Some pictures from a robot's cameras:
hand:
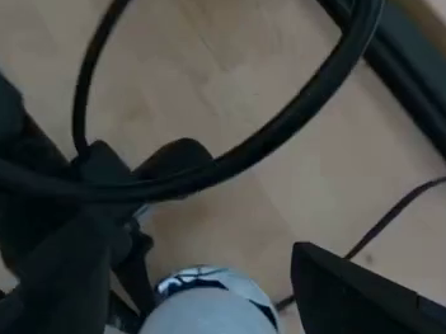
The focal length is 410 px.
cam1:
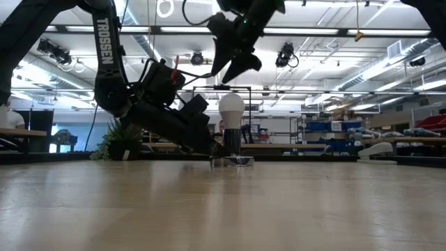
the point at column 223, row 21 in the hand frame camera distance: 0.361 m
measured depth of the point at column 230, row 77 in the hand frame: 0.345 m
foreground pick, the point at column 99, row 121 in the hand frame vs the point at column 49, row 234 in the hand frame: The point at column 49, row 234 in the hand frame
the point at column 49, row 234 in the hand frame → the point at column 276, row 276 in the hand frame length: 0.174 m
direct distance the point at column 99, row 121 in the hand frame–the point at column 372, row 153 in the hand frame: 0.213 m
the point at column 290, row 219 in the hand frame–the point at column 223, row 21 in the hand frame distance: 0.177 m
